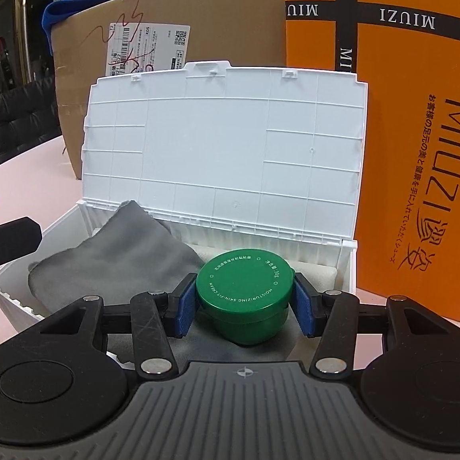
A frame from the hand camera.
Query: Taking the grey cloth @ column 133, row 255 as the fixed target, in which direction, right or left, must the lid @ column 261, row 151 travel within the frame? Format: JSON
Result: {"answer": "left"}
Query: Is the width of the lid under 0.06 m? Format: JSON
Result: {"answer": false}
Query: With respect to the picture, does the lid head down or up to reach the grey cloth @ column 133, row 255? Format: JSON
Result: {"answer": "down"}
